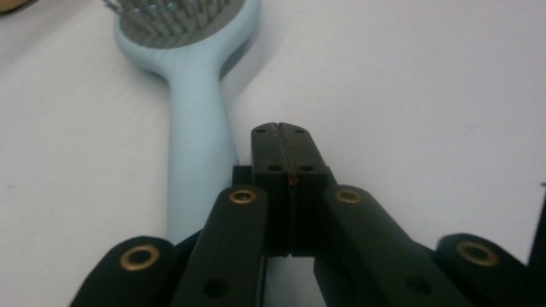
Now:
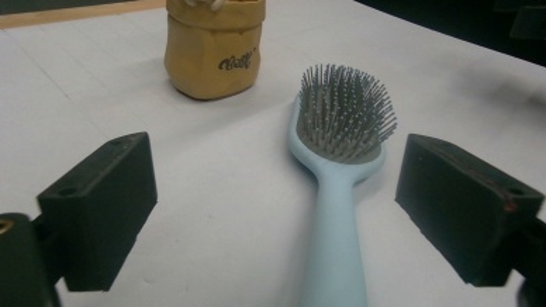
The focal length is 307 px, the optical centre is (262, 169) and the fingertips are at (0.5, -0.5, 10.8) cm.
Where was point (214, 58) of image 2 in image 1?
out of view
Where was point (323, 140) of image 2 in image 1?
[154, 22]
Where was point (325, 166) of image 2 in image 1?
[165, 59]
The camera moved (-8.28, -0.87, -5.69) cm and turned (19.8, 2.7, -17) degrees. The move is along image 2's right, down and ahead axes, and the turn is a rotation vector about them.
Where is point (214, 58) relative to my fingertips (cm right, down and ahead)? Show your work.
Same point in image 1: out of view, so can't triangulate
Depth ≈ 23.6 cm
Right of the camera = (x - centre x) × depth / focal length = (214 - 262) × 23.6 / 307 = -3.7 cm
Down from the camera = (y - centre y) × depth / focal length = (58 - 169) × 23.6 / 307 = -8.5 cm
Offset = (right, down, depth) - fingertips = (-3.7, -8.5, 23.6) - (0.5, -0.5, 10.8) = (-4.2, -8.0, 12.8) cm
Is that point where the fingertips would close? no
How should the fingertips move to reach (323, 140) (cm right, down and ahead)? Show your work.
Same point in image 1: (154, 22)
Lens distortion: small
Corrected for the turn = (154, 22) rotated by (-19.8, -2.7, 17) degrees = (179, 112)
Parallax in x = 179 - 323 = -144 px
Pixels from centre = 179 - 262 = -83 px
Depth = (focal length × move right - pixels from centre × move ahead) / parallax = (307 × (-8.28) - (-83) × (-5.69)) / (-144) = (-2541.96 - 472.27) / (-144) = -3014.23 / (-144) = 20.9 cm
Right of the camera = (x - centre x) × depth / focal length = (323 - 262) × 20.9 / 307 = 4.2 cm
Down from the camera = (y - centre y) × depth / focal length = (140 - 169) × 20.9 / 307 = -2.0 cm
Offset = (right, down, depth) - fingertips = (4.2, -2.0, 20.9) - (0.5, -0.5, 10.8) = (3.7, -1.5, 10.1) cm
Is that point where the fingertips would close? no
